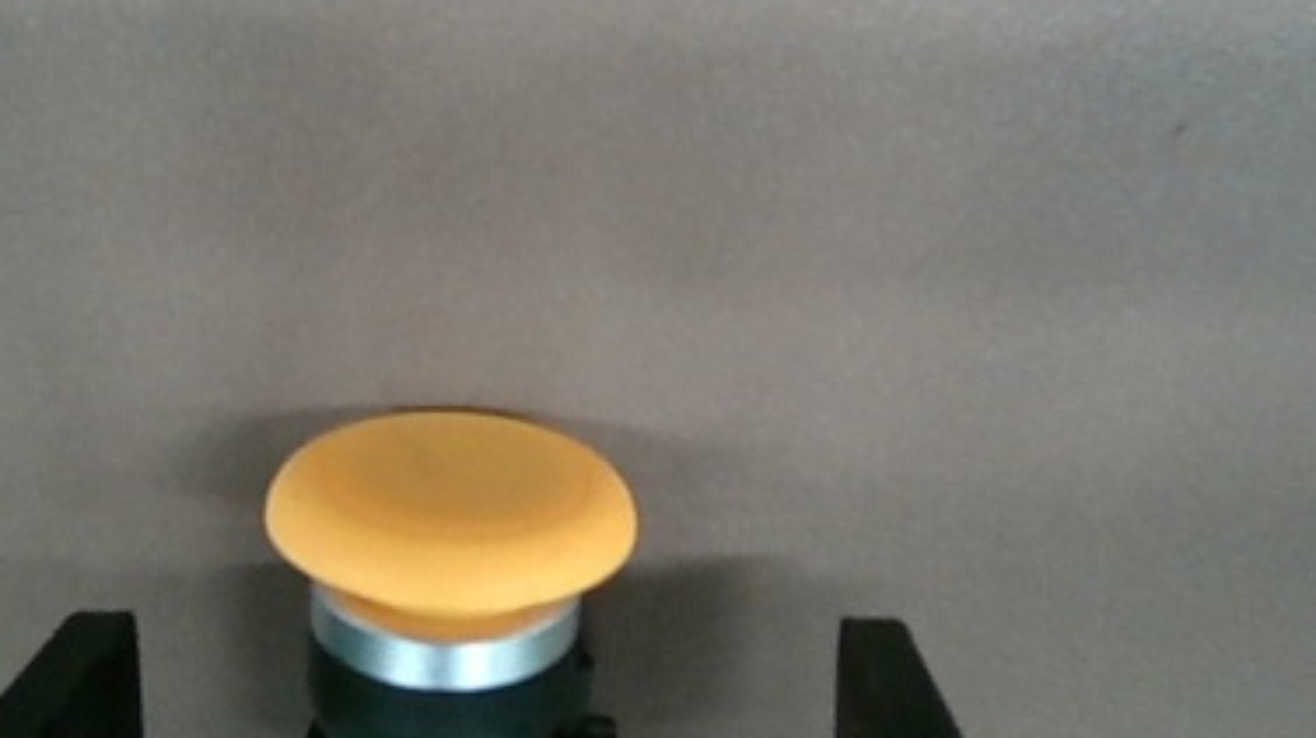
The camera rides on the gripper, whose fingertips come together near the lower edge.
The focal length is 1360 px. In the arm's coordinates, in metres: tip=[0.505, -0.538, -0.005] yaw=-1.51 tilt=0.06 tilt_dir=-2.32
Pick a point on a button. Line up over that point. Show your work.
Button: pixel (449, 550)
Spot straight below the gripper: (485, 709)
Offset right in the image ≈ -0.002 m
Offset up in the image ≈ 0.031 m
Image right, in the arm's axes = (cos(yaw), sin(yaw)) = (cos(-1.51), sin(-1.51)) = (0.061, -0.998)
Image up, in the arm's axes = (-sin(yaw), cos(yaw)) = (0.998, 0.061)
Move = offset right * image right + offset up * image up = -0.002 * (0.061, -0.998) + 0.031 * (0.998, 0.061) = (0.031, 0.004) m
Target = tip + move = (0.505, -0.538) + (0.031, 0.004) = (0.536, -0.534) m
Length of the move = sqrt(0.031^2 + 0.004^2) = 0.031 m
Lined up to begin with (within 0.02 m)? 0.031 >= 0.02, so no
